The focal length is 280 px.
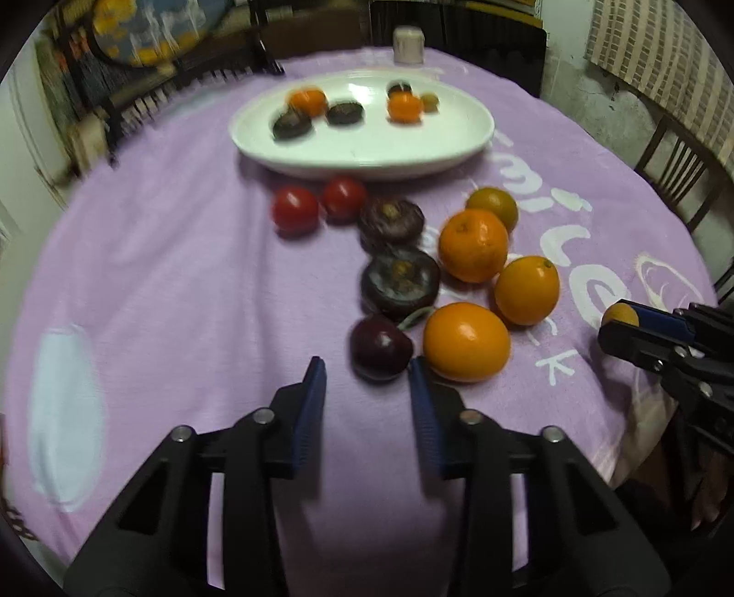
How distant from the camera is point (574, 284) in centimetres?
15.4

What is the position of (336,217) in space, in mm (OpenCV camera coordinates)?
(-19, -47, 174)

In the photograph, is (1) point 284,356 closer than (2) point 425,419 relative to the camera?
No

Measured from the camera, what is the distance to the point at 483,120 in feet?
0.730

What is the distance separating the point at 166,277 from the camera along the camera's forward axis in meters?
0.158

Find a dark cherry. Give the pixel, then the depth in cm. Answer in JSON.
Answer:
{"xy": [380, 348], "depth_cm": 11.2}

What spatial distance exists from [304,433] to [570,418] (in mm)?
127

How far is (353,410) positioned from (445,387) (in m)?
0.045

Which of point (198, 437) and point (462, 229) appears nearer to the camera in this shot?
point (198, 437)

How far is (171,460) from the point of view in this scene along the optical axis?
0.053 meters

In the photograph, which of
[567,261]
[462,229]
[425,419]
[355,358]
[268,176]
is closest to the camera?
[425,419]

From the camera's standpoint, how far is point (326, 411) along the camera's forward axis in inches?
4.63

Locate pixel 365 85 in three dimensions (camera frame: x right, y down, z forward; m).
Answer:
(-0.001, -0.273, 0.302)

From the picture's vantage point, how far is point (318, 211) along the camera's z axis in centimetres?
16.9

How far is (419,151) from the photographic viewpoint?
0.733 ft

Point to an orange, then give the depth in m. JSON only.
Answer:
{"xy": [466, 342], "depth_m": 0.107}

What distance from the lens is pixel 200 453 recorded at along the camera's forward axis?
6.3 cm

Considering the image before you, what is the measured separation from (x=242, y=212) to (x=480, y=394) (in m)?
0.194

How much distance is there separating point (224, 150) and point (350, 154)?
0.150 m
